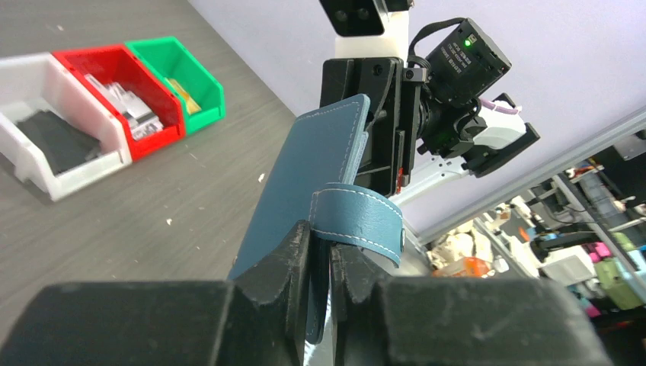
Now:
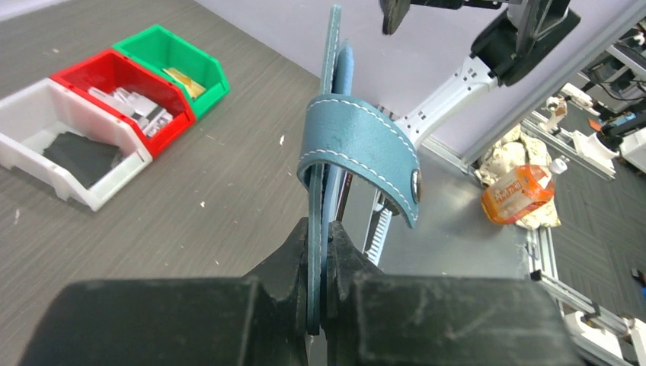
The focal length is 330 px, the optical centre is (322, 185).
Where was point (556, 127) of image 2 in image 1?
[498, 229]
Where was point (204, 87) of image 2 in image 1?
[200, 106]
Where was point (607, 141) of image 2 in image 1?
[537, 252]
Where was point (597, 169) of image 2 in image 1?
[525, 274]
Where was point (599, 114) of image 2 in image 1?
[534, 227]
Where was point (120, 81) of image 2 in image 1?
[119, 77]
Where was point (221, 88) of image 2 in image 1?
[217, 113]
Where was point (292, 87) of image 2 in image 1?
[281, 130]
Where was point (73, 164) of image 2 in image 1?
[46, 146]
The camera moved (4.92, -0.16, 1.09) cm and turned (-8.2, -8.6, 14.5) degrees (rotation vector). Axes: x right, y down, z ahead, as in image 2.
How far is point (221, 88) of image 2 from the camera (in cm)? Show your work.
Same point in image 1: (217, 113)
Lens distortion: small
Without the rotation = (217, 113) rotated by (8.2, 8.6, -14.5) degrees = (246, 89)
Shift in x = 246 - 221 = 25 px
Pixels from centre = 246 - 322 = -76 px
Depth = (focal length × move right - pixels from centre × move ahead) / shift = (330 × 4.92 - (-76) × 1.09) / 25 = (1623.6 - (-82.84)) / 25 = 1706.44 / 25 = 68.3 cm
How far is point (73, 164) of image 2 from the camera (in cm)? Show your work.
Same point in image 1: (46, 146)
Lens distortion: small
Without the rotation = (46, 146) rotated by (8.2, 8.6, -14.5) degrees = (112, 163)
Shift in x = 112 - 73 = 39 px
Pixels from centre = 112 - 322 = -210 px
Depth = (focal length × move right - pixels from centre × move ahead) / shift = (330 × 4.92 - (-210) × 1.09) / 39 = (1623.6 - (-228.9)) / 39 = 1852.5 / 39 = 47.5 cm
